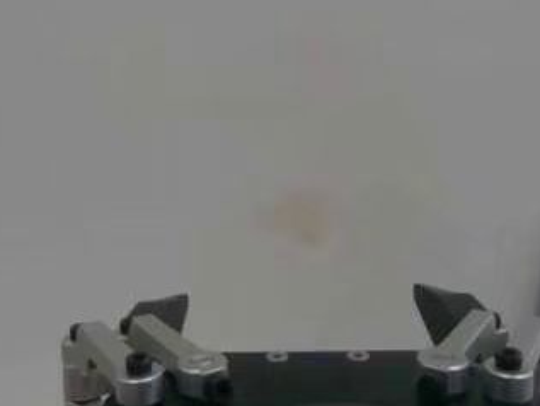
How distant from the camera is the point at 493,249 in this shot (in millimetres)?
706

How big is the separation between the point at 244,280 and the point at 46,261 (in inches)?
9.06

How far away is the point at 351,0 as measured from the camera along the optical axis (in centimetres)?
65.8

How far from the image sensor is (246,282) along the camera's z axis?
67.9 centimetres

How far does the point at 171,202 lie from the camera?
2.181 ft

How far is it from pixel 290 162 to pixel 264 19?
6.73 inches

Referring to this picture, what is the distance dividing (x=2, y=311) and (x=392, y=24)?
569 millimetres

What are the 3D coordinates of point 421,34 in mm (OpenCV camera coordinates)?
(184, -203, 670)

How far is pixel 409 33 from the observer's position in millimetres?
668

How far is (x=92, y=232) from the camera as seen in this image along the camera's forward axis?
0.66 meters

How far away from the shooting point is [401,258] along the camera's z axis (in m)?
0.69

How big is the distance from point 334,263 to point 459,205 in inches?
6.73

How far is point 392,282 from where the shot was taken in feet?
2.28

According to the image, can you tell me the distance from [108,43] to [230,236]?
26.5 centimetres

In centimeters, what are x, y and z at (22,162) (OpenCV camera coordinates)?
(-28.5, -4.7, 65.5)

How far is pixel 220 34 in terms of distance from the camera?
2.134 ft

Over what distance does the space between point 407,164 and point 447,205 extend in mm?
72

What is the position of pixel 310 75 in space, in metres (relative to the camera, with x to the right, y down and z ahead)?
(0.049, -0.151, 0.662)
